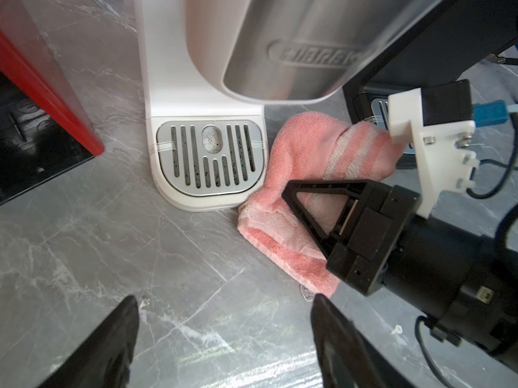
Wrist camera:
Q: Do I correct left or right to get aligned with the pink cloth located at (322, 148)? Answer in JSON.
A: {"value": "right"}
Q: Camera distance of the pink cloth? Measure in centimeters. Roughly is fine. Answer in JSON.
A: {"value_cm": 22}
